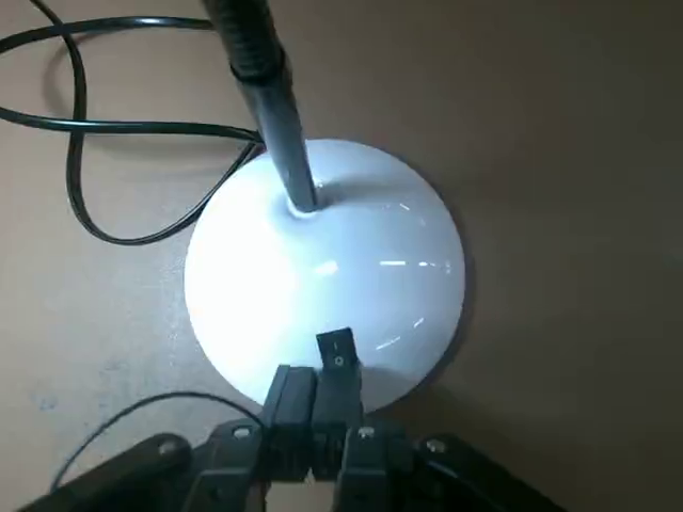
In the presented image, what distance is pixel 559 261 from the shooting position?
0.695 feet

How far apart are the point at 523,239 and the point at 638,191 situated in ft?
0.221

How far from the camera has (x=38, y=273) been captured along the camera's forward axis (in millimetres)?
216

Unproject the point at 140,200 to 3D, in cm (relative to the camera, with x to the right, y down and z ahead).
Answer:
(-10.9, -3.2, 22.0)

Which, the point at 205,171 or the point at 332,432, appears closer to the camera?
the point at 332,432

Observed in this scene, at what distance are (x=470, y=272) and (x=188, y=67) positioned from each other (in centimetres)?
19.0

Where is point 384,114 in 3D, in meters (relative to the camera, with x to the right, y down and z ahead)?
(0.022, -0.079, 0.223)

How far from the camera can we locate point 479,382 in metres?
0.205

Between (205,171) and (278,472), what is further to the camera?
(205,171)

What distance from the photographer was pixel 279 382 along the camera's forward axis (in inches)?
5.10

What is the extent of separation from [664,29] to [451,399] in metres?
0.232

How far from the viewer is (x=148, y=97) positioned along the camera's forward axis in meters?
0.227

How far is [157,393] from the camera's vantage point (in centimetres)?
20.8

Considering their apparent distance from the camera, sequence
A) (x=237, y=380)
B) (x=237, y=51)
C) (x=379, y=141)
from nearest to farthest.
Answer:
(x=237, y=51)
(x=237, y=380)
(x=379, y=141)

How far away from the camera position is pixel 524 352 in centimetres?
20.7

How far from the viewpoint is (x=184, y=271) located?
0.704 feet

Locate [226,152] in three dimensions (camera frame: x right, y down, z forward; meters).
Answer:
(-0.064, -0.059, 0.222)

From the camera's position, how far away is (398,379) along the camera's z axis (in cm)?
20.1

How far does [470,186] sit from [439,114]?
4.3cm

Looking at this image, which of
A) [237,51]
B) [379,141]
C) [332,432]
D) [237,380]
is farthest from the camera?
[379,141]

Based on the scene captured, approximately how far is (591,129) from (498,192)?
2.45 inches

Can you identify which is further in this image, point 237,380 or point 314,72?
point 314,72

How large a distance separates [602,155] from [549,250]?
0.060 meters
